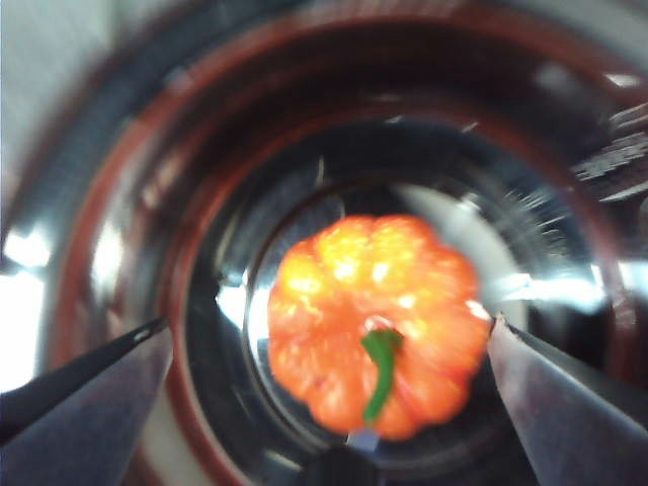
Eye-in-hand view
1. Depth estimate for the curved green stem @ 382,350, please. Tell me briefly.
It's about 0.137 m away.
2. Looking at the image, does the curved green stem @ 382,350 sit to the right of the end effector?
yes
